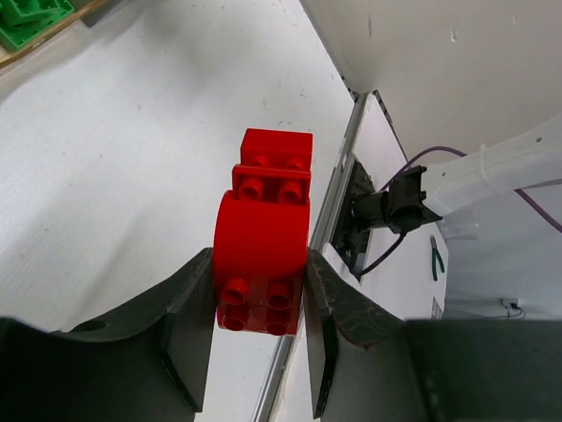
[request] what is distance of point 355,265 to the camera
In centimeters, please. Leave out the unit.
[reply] 64
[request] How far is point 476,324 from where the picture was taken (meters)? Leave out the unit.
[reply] 0.03
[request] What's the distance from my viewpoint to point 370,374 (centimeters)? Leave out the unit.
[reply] 5
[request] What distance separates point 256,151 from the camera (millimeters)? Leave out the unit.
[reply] 164
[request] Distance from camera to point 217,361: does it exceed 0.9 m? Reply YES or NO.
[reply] NO
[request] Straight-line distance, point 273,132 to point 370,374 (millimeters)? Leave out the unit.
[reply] 137
